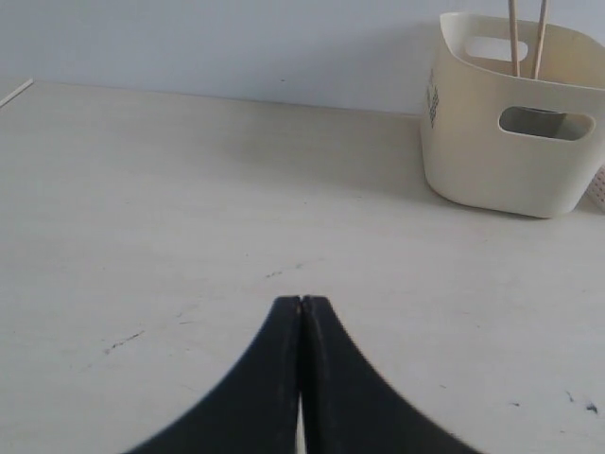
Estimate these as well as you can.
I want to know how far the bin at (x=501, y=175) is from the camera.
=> 451 mm
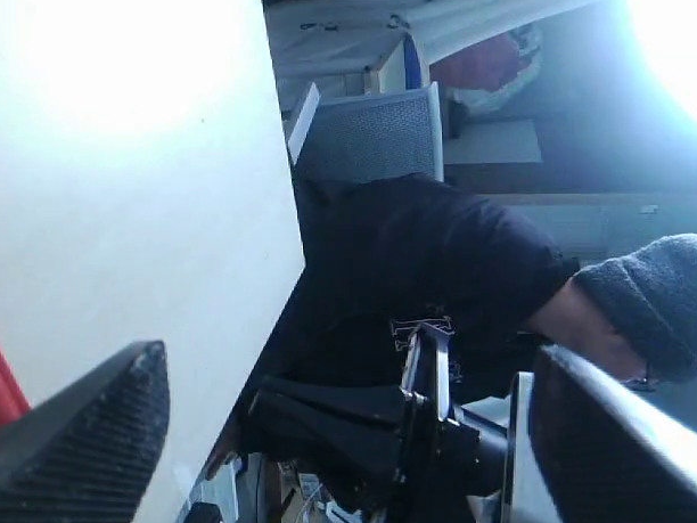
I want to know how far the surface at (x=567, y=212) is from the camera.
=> 2355 mm
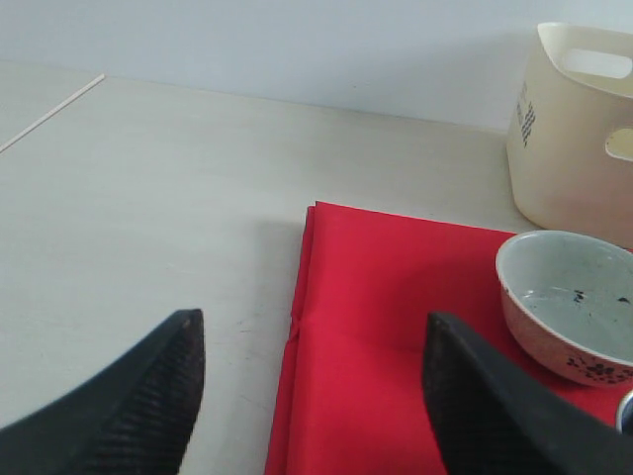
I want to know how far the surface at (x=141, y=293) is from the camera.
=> 361 mm
